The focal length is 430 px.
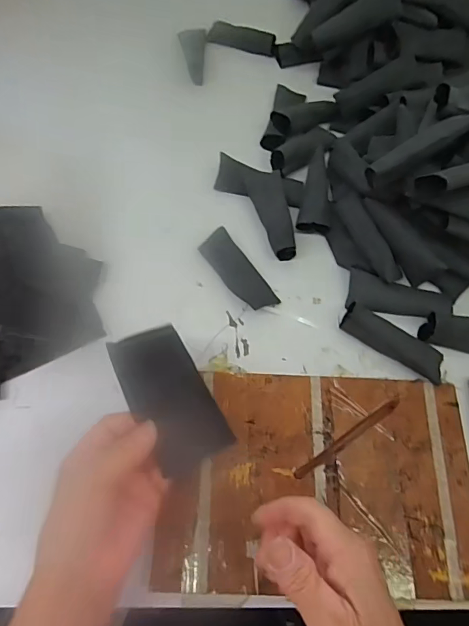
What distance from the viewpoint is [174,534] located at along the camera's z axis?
1.136 ft

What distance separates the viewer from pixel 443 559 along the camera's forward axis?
13.65 inches

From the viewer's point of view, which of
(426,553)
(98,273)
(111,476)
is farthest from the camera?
(98,273)

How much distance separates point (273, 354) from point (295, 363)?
24 mm

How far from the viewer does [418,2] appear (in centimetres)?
51.2

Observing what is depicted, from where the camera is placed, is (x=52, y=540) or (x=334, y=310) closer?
(x=52, y=540)

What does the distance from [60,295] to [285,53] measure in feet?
1.539

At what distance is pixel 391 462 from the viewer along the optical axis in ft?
1.240

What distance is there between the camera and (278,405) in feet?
1.288

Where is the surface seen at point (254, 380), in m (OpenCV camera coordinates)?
(0.019, 0.063, 0.401)

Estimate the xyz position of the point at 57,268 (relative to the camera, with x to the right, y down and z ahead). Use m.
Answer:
(-0.182, -0.046, 0.440)

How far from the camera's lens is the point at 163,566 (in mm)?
338

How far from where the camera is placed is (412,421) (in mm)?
393

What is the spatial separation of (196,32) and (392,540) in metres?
0.683

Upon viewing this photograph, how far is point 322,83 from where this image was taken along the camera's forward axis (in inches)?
23.72

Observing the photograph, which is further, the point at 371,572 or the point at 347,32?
the point at 347,32

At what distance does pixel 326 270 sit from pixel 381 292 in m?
0.062

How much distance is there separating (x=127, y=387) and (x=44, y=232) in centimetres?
23.4

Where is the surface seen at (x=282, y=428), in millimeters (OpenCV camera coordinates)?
(43, 104, 384)

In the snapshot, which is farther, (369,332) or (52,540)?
(369,332)

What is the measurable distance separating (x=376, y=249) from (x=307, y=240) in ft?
0.248

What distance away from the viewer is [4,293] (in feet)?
1.369

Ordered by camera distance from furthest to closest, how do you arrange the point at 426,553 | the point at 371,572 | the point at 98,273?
the point at 98,273
the point at 426,553
the point at 371,572
